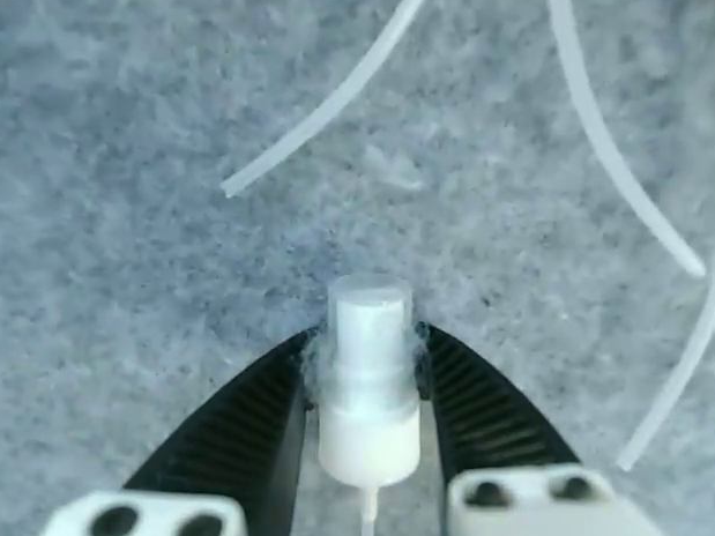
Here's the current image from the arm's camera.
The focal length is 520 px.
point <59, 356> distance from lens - 12.9 centimetres.
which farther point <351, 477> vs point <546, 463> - Point <351, 477>.
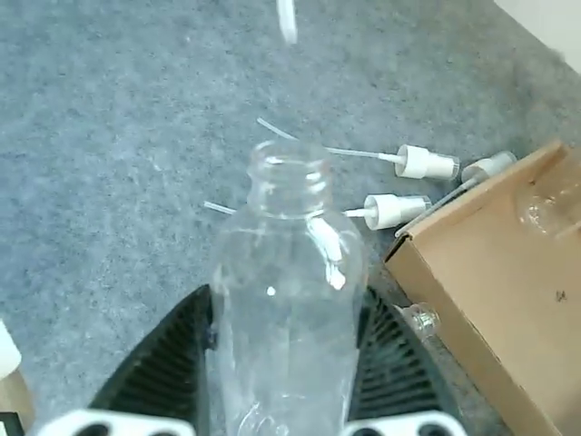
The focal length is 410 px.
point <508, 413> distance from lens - 22.0 centimetres.
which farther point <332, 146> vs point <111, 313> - Point <332, 146>.
